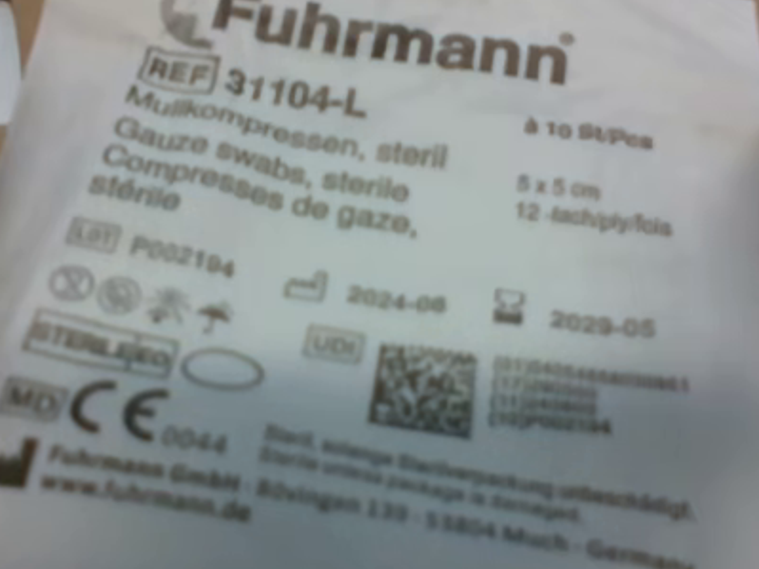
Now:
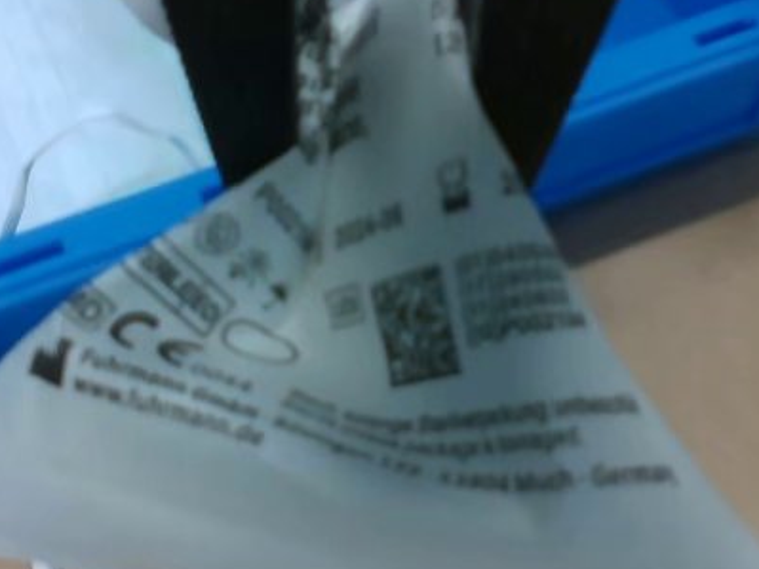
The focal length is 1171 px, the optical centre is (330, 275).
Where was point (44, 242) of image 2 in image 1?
out of view
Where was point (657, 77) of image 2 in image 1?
out of view
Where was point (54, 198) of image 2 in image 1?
out of view
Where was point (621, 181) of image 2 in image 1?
out of view
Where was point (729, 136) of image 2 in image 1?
out of view
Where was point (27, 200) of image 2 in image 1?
out of view
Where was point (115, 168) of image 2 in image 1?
out of view
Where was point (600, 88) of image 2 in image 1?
out of view
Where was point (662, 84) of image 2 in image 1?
out of view
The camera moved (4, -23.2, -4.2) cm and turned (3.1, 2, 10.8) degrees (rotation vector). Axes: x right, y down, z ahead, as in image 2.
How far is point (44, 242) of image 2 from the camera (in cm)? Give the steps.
Match in image 1: out of view, so can't triangulate
Depth ≈ 30.9 cm
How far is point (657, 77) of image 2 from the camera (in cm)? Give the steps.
Match in image 1: out of view, so can't triangulate
Depth ≈ 34.2 cm
